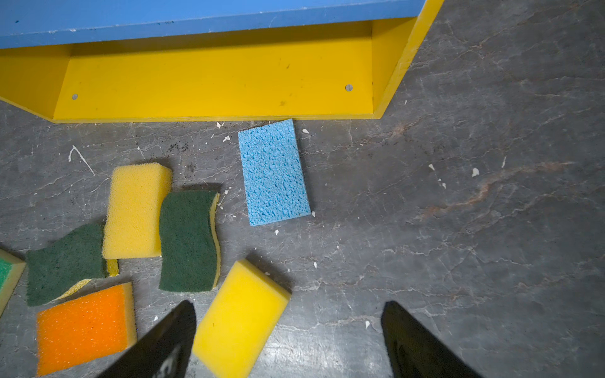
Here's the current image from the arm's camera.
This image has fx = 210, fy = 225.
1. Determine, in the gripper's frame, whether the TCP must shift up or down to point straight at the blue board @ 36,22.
up
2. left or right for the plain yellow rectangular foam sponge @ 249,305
left
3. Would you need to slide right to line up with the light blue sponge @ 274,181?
no
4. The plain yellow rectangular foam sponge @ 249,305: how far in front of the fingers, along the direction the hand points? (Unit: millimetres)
89
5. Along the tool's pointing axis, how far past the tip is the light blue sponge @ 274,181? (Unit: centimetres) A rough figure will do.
18
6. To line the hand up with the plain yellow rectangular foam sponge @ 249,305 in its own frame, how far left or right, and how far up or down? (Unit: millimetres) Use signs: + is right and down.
[-40, 117]
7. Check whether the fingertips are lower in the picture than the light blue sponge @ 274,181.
yes
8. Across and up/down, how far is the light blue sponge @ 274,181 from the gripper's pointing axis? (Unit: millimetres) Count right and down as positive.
[-16, 25]
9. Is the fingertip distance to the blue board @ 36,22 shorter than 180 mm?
no
